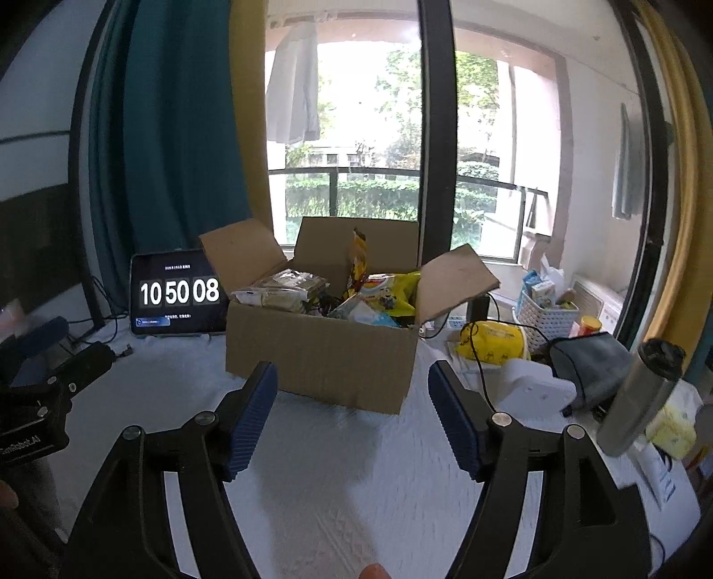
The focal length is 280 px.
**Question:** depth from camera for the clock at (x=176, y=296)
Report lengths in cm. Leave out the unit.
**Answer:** 48.6

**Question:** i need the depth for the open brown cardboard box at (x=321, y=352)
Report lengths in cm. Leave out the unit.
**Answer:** 35.1

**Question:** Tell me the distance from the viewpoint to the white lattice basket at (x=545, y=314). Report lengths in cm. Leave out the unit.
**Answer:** 39.7

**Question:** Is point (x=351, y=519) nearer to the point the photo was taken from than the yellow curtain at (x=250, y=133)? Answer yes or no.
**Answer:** yes

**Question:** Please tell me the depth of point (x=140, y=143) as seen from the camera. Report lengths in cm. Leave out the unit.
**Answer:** 39.1

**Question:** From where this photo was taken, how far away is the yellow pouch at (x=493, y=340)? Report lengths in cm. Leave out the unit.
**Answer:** 41.1

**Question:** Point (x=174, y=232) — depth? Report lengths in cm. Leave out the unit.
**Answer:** 49.8

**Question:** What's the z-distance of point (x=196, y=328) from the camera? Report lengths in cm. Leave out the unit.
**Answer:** 49.3

